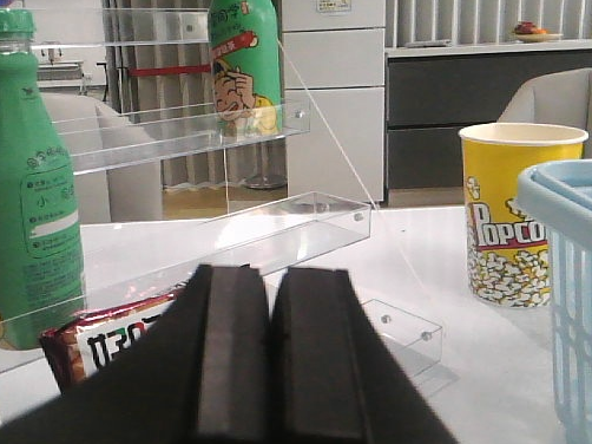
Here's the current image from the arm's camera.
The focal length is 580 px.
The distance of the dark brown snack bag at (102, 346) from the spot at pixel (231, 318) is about 10.5 inches.
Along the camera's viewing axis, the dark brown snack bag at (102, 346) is 13.3 inches out.
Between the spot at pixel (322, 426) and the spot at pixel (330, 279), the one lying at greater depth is the spot at pixel (330, 279).
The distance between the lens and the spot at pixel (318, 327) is 3.6 inches.
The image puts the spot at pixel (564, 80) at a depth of 68.4 inches.
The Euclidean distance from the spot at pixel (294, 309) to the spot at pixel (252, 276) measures 0.7 inches.
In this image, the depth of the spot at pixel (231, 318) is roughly 3.8 inches.
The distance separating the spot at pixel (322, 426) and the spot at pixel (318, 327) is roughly 0.9 inches.
